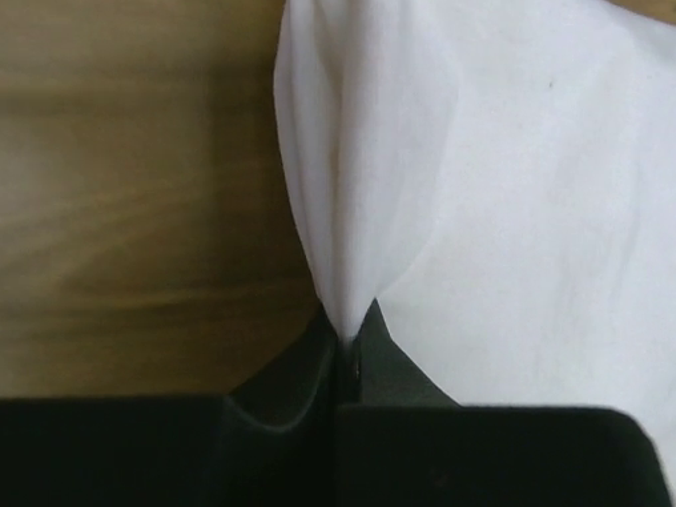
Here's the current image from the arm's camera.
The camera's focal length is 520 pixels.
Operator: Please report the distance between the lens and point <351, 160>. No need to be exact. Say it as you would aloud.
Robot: thirteen centimetres
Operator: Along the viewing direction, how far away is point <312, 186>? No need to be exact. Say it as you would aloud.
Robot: fourteen centimetres
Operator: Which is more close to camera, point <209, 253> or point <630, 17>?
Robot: point <209, 253>
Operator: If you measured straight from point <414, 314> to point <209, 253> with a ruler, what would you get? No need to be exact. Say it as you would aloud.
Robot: seven centimetres
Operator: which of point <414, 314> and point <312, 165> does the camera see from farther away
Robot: point <414, 314>
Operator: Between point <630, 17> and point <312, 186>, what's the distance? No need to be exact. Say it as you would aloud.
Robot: fifteen centimetres
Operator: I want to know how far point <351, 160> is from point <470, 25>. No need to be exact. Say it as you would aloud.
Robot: seven centimetres
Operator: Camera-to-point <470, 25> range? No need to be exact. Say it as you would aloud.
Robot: sixteen centimetres
